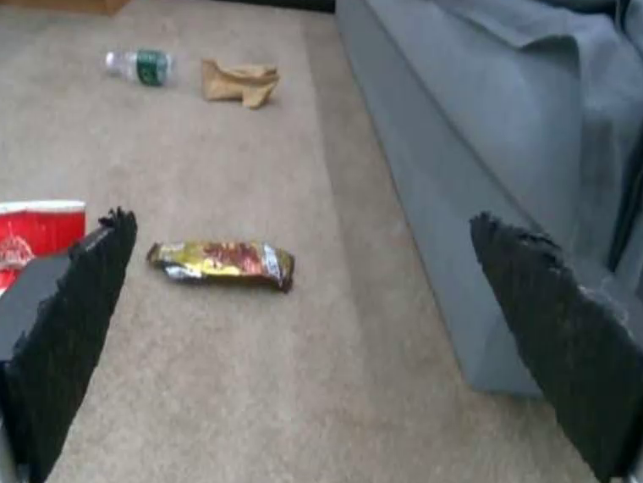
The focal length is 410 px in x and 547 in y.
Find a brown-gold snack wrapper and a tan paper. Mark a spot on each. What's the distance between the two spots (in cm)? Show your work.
Brown-gold snack wrapper: at (193, 261), depth: about 55.0 cm
Tan paper: at (246, 83), depth: about 97.7 cm
Gap in the image plane: about 29.5 cm
Depth gap = 97.7 - 55.0 = 42.7 cm
Straight-line distance = sqrt(gap in the image plane^2 + depth gap^2) = sqrt(29.5^2 + 42.7^2) = 51.9 cm
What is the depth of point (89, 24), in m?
1.310
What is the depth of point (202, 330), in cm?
50.2
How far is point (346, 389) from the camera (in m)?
0.461
